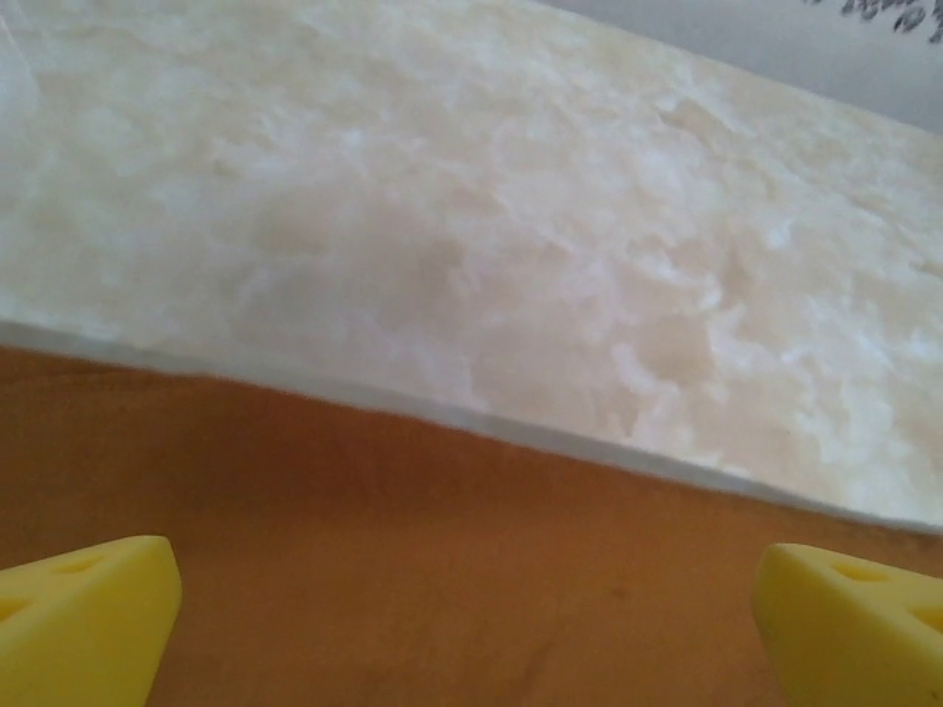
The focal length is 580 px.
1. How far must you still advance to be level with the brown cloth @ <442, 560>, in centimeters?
7.0 centimeters more.
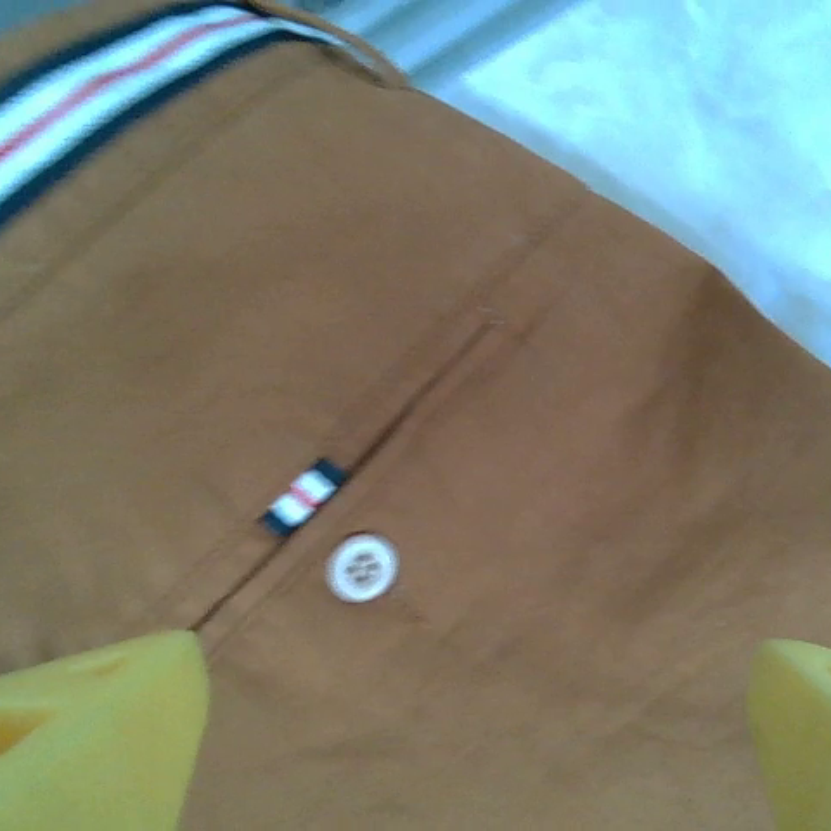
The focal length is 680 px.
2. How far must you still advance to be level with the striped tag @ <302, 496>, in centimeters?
5.4 centimeters more.
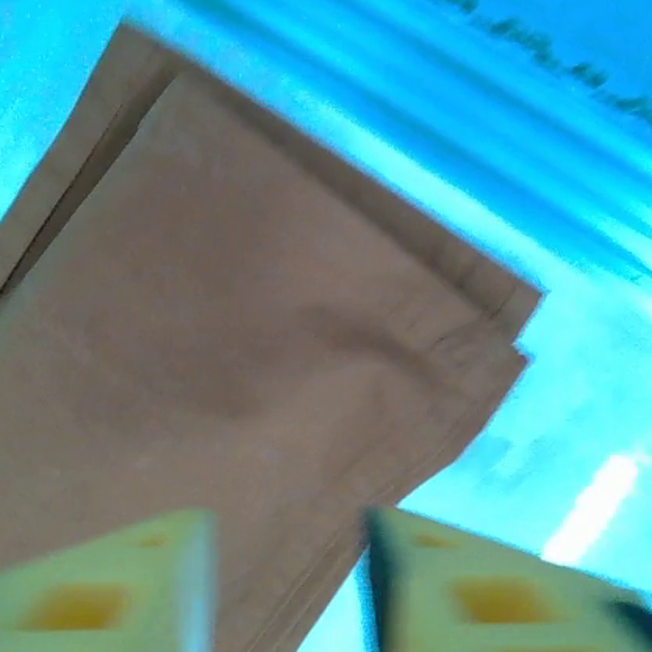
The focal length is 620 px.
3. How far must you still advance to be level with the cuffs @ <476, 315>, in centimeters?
11.9 centimeters more.
